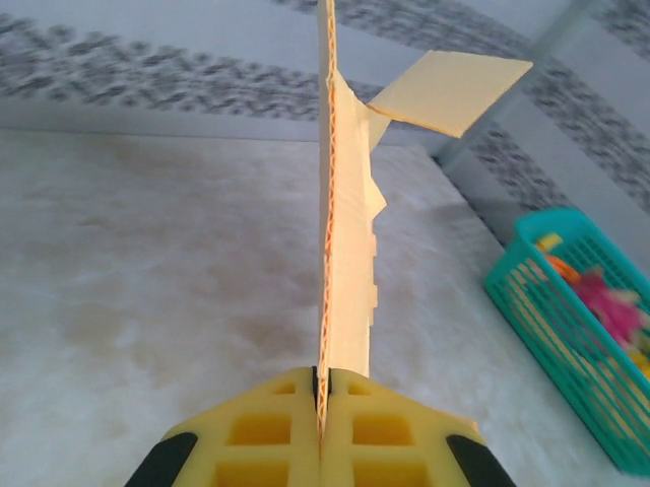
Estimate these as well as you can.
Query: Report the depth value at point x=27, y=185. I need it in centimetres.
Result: Approximately 33.0 cm.
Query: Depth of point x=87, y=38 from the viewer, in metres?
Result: That's 0.324 m.
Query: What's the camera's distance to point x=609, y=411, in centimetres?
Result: Roughly 46.0 cm from the viewpoint.
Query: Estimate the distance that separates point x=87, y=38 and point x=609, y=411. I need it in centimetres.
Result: approx 65.6 cm
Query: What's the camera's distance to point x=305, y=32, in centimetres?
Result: 42.5 cm or so.
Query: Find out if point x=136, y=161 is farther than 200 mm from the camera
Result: Yes.
